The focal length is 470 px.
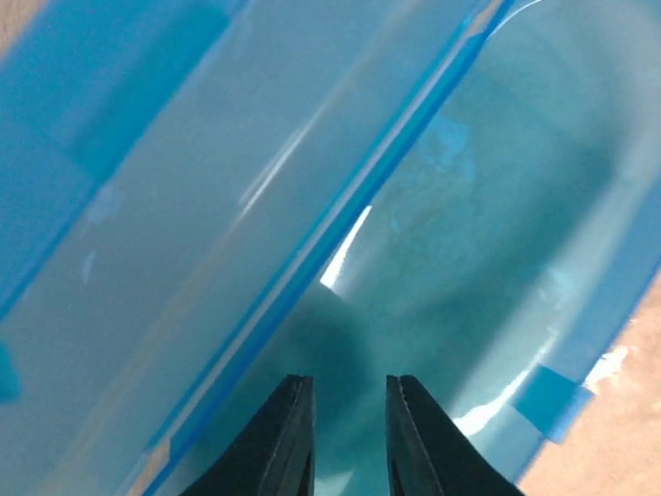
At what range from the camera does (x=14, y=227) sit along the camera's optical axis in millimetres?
99

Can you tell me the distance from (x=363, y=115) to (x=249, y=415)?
72 mm

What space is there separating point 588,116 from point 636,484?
0.093 meters

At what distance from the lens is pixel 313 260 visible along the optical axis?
105 millimetres

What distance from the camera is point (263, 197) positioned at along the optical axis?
10.3cm

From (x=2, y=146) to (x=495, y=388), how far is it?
0.399 ft

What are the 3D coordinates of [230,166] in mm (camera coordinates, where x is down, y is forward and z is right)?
(-18, 102, -22)

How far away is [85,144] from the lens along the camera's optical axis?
3.91 inches

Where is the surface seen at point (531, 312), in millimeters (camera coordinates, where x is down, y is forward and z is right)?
(16, 111, 48)

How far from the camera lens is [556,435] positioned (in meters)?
0.113

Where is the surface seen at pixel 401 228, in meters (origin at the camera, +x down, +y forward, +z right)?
(-0.005, 0.106, 0.016)

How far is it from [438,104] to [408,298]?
0.148 ft

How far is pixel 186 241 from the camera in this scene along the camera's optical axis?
0.336ft

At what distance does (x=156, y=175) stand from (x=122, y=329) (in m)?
0.034

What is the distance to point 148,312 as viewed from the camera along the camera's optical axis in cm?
10.3

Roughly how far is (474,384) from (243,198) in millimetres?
69

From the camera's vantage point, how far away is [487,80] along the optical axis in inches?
4.18

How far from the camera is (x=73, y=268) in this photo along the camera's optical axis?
10.1 cm
